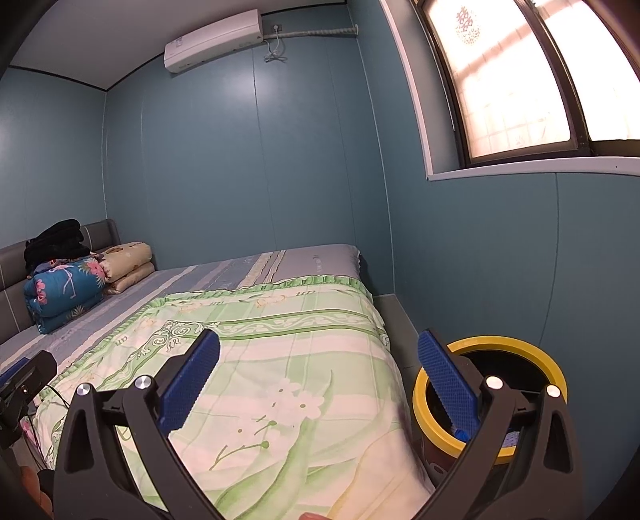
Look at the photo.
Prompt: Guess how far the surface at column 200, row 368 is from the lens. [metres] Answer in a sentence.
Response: The camera is 0.09 m from the surface at column 200, row 368.

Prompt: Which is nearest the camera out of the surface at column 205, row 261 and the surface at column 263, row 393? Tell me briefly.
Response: Looks like the surface at column 263, row 393.

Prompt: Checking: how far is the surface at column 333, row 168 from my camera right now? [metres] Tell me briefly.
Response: Close to 1.68 m.

